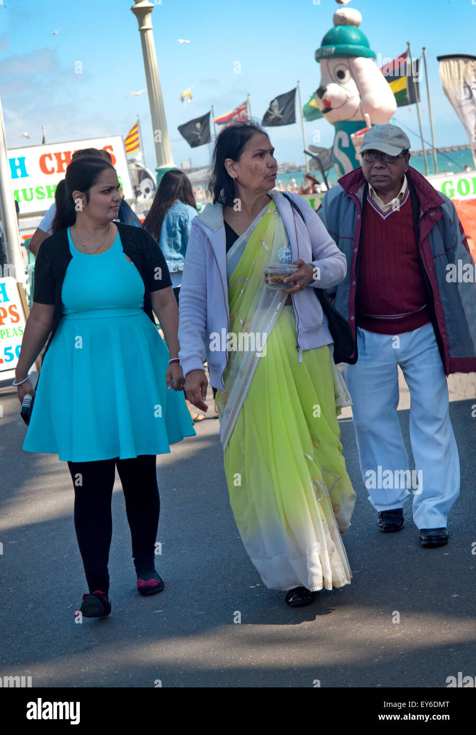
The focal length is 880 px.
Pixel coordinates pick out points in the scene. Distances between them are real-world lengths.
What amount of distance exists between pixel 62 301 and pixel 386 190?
1.72 meters

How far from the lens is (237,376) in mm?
3848

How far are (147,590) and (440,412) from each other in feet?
5.64

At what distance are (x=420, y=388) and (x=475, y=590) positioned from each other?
46.7 inches

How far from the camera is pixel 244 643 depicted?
11.4 ft

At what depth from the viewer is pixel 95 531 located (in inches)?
158

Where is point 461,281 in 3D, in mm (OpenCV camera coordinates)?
(1119, -430, 4418)

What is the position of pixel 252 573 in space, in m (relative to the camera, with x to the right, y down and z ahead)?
(0.07, 1.00, 4.29)

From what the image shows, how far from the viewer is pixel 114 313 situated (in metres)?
3.97

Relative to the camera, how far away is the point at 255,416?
3.77 m

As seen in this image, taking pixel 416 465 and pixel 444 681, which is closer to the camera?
pixel 444 681

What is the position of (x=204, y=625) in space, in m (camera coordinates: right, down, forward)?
(-0.14, 1.09, 3.73)

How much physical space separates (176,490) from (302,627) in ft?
8.23

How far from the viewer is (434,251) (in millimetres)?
4418

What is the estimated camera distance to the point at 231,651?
11.2 feet

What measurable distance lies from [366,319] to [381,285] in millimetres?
203

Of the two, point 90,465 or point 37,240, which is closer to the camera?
point 90,465

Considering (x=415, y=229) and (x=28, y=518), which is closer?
(x=415, y=229)

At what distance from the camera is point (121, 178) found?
51.7ft

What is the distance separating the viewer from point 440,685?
2918mm

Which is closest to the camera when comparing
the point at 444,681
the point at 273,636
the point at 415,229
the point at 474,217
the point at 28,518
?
the point at 444,681

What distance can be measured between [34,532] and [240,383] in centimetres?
227

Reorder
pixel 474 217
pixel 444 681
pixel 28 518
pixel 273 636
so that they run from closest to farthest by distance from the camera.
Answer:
pixel 444 681 → pixel 273 636 → pixel 28 518 → pixel 474 217
